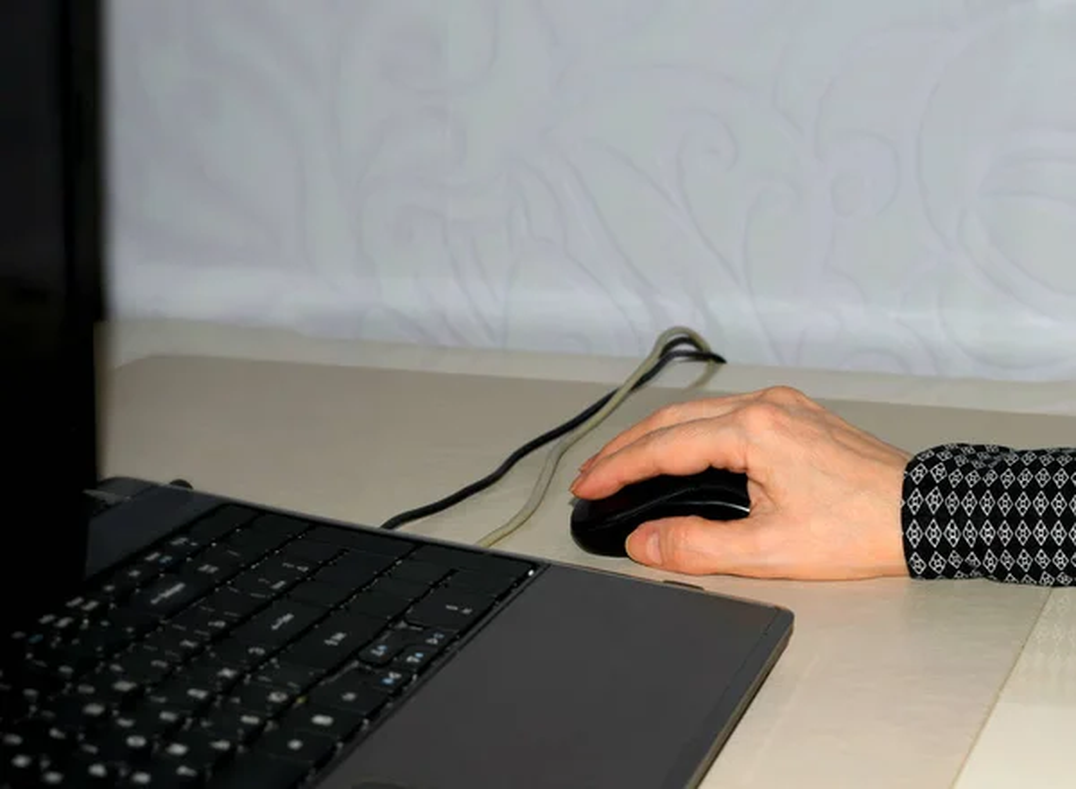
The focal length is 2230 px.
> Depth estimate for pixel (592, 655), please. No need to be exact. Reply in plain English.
The camera sees pixel (592, 655) at a depth of 3 feet.
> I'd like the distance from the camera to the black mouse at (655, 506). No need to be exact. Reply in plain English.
The black mouse at (655, 506) has a depth from the camera of 4 feet.
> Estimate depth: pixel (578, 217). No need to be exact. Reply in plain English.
Relative to the camera, pixel (578, 217) sits at a depth of 5 feet.
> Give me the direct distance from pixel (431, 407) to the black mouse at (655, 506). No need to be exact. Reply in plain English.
A string stretched from pixel (431, 407) to the black mouse at (655, 506) would measure 1 foot.
